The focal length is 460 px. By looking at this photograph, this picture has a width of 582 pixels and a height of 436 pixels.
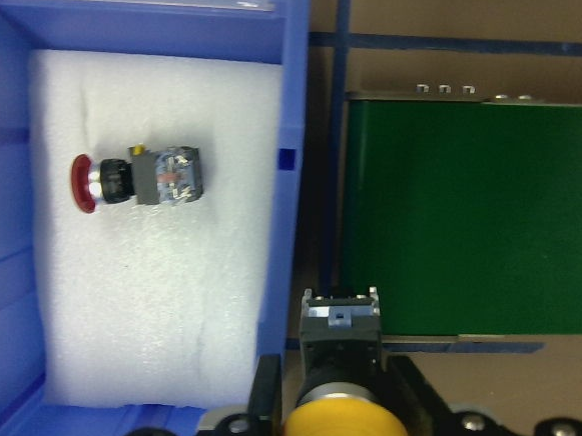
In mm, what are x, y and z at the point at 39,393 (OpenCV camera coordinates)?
(-191, 133, 355)

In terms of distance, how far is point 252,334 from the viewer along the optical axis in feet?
1.124

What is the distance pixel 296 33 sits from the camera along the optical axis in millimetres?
251

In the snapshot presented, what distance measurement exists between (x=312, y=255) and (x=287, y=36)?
0.570 ft

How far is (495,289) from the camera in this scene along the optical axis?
296mm

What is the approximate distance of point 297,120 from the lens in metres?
0.214

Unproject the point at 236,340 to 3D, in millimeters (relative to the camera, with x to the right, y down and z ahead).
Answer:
(-40, 90, 343)

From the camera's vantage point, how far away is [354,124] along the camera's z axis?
0.282m

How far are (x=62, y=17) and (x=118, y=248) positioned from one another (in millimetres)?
152

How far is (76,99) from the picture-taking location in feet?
1.033

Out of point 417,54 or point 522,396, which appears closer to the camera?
point 417,54

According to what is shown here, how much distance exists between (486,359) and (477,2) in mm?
281

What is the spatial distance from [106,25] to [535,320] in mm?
329

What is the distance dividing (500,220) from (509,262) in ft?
0.093

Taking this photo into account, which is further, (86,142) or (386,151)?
(86,142)

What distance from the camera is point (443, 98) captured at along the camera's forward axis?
0.904 ft

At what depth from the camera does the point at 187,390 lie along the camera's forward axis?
35.0 centimetres

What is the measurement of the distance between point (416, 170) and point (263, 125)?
0.349 ft

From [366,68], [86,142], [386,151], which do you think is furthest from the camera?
[366,68]

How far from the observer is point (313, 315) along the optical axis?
170 millimetres

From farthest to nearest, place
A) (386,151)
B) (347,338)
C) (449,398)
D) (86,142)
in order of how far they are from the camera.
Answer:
(449,398), (86,142), (386,151), (347,338)

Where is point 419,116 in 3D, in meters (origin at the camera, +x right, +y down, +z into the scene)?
(0.077, -0.061, 0.277)
